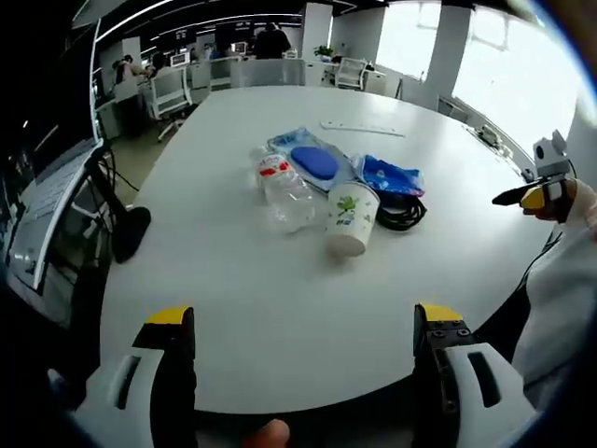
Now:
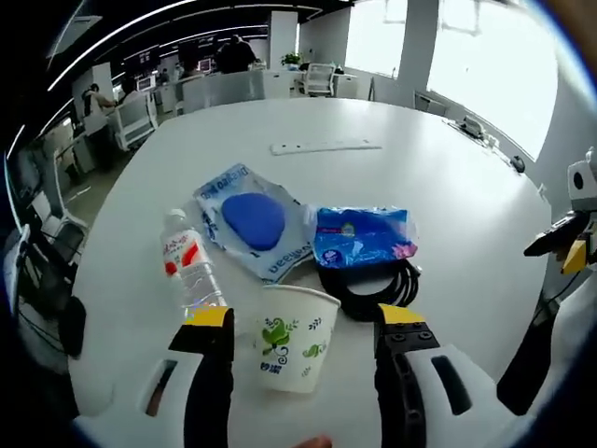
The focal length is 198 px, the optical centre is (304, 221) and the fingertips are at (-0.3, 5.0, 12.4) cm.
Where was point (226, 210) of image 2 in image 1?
[294, 154]
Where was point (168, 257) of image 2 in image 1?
[265, 166]
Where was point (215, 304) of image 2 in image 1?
[308, 191]
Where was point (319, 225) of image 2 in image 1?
[365, 164]
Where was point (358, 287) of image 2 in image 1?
[386, 208]
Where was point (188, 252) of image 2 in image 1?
[283, 164]
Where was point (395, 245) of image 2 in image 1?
[410, 188]
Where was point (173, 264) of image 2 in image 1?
[273, 169]
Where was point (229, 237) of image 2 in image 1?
[299, 169]
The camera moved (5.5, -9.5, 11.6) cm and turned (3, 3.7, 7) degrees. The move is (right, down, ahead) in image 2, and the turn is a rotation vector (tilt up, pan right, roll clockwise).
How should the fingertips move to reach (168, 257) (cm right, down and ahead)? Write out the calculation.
In image 1: (265, 166)
Lens distortion: too large to triangulate
Estimated depth ≈ 16.3 cm
Right of the camera ≈ -13.7 cm
Down from the camera ≈ 3.6 cm
Offset = (right, down, depth) − fingertips = (-13.7, 3.6, 16.3) − (-0.3, 5.0, 12.4) = (-13.4, -1.4, 3.9) cm
If I closed now, would that point be between the fingertips? no
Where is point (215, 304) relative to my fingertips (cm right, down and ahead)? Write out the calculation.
In image 1: (308, 191)
Lens distortion: too large to triangulate
Estimated depth ≈ 14.8 cm
Right of the camera ≈ -7.7 cm
Down from the camera ≈ 7.2 cm
Offset = (right, down, depth) − fingertips = (-7.7, 7.2, 14.8) − (-0.3, 5.0, 12.4) = (-7.4, 2.2, 2.4) cm
If I closed now, would that point be between the fingertips? no
